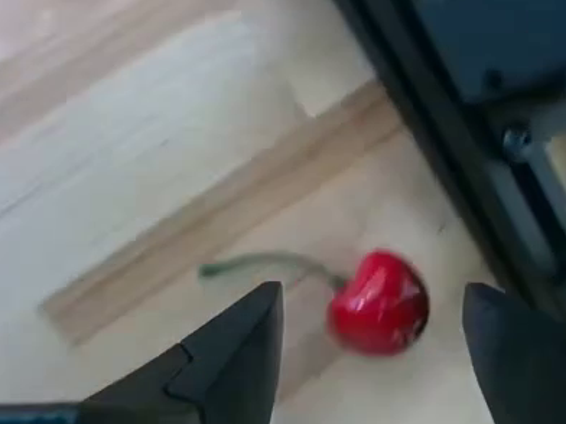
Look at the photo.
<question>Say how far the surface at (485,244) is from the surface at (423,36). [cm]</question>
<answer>6.5</answer>
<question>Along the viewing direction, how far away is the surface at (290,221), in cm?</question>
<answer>11.8</answer>
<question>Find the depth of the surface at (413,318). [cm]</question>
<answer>11.6</answer>
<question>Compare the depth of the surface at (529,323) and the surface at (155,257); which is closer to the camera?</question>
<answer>surface at (529,323)</answer>
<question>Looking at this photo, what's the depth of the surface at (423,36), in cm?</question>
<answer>8.9</answer>
